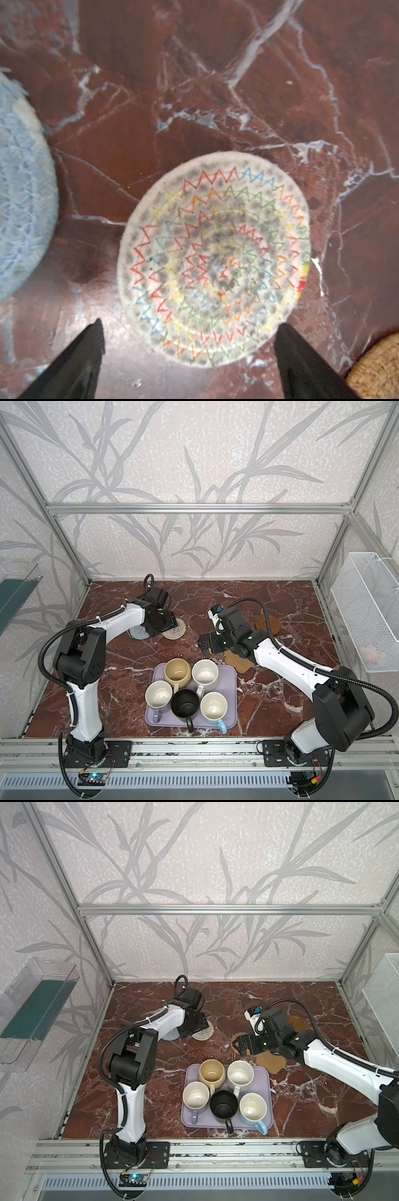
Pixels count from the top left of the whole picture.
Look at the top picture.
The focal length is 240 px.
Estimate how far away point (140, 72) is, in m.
0.102
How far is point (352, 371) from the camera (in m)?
0.167
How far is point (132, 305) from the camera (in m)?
0.111
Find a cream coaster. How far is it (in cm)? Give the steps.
Position in the image: (214, 261)
Opposite edges: (199, 367), (229, 151)
Size in the image = √((229 − 199)² + (367 − 151)²) = 218 px
Real size ≈ 10.6 cm
Depth = focal length × real size / size in the image = 240 × 10.6 / 218 = 11.7 cm
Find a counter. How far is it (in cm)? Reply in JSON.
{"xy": [366, 98], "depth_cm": 13.4}
